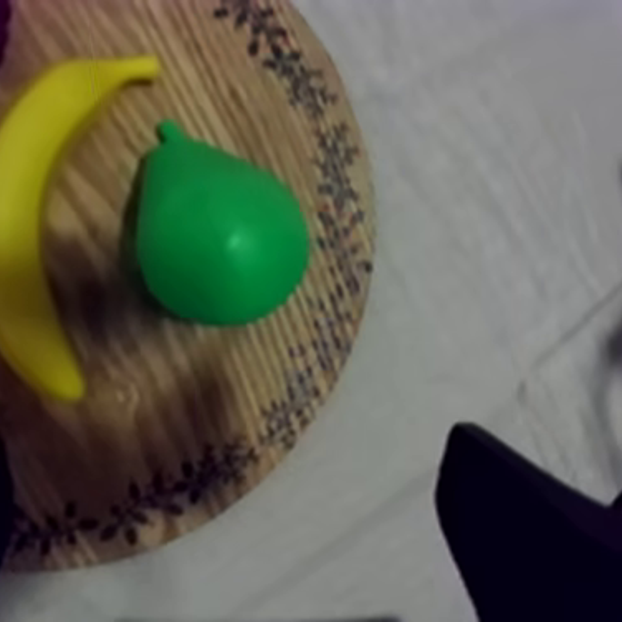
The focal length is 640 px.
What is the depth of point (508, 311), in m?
0.335
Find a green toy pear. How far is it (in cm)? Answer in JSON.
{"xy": [219, 240], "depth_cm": 23.8}
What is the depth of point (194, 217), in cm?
24.0
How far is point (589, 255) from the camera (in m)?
0.348
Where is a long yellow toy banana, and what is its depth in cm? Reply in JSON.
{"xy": [22, 248], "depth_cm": 24.4}
